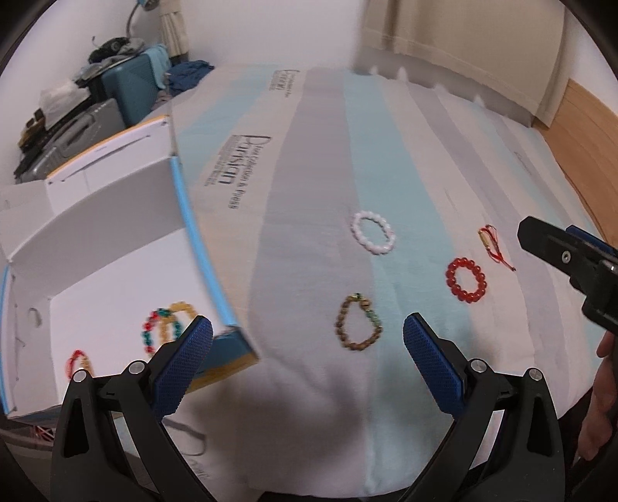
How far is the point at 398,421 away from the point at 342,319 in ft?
0.446

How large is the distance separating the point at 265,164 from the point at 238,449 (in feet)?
1.475

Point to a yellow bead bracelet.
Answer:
(175,322)

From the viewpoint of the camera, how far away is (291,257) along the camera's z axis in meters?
0.302

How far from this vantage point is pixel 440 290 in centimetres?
28.6

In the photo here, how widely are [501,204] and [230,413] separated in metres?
0.661

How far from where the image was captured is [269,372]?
22.2 cm

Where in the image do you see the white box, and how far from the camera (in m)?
(116, 285), 0.255 m

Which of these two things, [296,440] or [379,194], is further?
[379,194]

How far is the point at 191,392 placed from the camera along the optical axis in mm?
198

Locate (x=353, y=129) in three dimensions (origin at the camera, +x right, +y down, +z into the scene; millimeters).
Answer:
(121, -320, 548)

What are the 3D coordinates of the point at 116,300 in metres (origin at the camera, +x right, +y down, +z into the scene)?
(-0.259, 0.064, 0.243)

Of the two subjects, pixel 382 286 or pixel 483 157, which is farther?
pixel 483 157

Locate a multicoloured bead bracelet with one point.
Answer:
(154,328)

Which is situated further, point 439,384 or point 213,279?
point 213,279

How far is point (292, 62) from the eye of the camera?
0.849m

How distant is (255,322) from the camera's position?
25.2 centimetres

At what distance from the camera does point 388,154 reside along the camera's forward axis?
1.586 ft

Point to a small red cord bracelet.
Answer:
[78, 360]

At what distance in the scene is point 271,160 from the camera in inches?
17.21

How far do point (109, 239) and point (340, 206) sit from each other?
1.167ft

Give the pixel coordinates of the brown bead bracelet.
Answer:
[357,322]
